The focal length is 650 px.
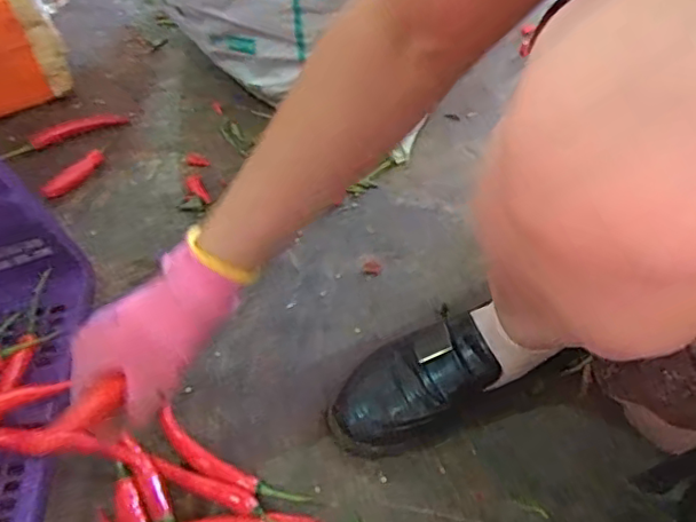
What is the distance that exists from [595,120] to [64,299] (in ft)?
1.910

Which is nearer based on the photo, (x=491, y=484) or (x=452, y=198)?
(x=491, y=484)

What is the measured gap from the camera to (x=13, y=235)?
0.598m

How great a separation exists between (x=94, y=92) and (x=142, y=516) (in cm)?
59.0

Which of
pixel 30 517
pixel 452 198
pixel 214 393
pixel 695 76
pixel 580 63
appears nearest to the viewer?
pixel 695 76

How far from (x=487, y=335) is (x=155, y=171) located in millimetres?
447

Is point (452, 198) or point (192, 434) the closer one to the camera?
point (192, 434)

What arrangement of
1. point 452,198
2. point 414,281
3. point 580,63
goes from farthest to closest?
point 452,198 → point 414,281 → point 580,63

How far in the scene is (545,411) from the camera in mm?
564

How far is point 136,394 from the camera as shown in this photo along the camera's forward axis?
0.436 metres

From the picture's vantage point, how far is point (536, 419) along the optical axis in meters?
0.559

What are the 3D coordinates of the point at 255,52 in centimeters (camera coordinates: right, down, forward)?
(-10.5, -23.9, 74.7)

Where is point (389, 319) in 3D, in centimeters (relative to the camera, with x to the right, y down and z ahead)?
(4.1, 5.8, 64.0)

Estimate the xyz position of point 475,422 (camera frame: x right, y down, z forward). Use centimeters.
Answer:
(11.0, 14.0, 56.4)

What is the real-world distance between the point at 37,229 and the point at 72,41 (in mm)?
456

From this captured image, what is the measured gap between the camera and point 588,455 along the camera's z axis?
1.776 ft

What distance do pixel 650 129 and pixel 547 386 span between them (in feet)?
1.466

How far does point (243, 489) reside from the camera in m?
0.516

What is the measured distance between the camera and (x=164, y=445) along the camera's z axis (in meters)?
0.544

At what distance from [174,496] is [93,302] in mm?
229

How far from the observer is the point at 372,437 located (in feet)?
1.797

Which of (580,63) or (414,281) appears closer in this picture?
(580,63)

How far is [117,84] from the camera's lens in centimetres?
89.5
